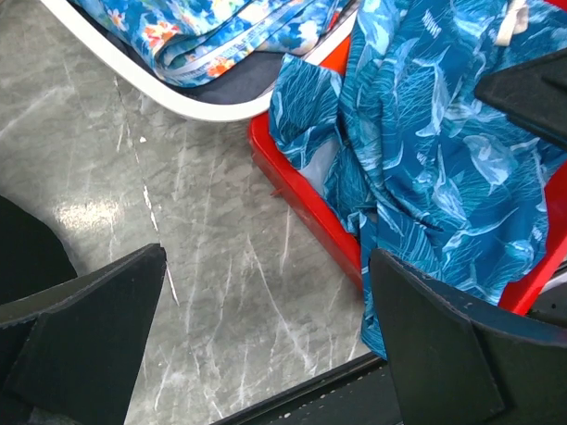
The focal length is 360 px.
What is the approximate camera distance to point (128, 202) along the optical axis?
30.9cm

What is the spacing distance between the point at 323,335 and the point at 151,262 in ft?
0.847

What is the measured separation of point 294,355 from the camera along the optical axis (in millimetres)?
342

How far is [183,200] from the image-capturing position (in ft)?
1.062

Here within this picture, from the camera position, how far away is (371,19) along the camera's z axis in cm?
27.8

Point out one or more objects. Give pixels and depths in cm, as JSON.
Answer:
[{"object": "white drawstring", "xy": [516, 20], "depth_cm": 39.7}]

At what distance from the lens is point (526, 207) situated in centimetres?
34.6

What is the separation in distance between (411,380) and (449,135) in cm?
31.0

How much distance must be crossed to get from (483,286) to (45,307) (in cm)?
36.6

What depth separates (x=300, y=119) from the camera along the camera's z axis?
0.926 ft

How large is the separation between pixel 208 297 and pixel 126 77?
0.622 ft

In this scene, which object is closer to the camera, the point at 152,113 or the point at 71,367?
the point at 71,367

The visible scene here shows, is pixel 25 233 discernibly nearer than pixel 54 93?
Yes

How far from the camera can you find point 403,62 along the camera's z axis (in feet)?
0.908

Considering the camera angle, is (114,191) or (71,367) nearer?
(71,367)

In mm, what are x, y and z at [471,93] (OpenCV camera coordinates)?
(187, -119, 359)

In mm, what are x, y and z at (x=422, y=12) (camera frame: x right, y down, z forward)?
(106, -154, 276)

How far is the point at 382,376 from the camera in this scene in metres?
0.365
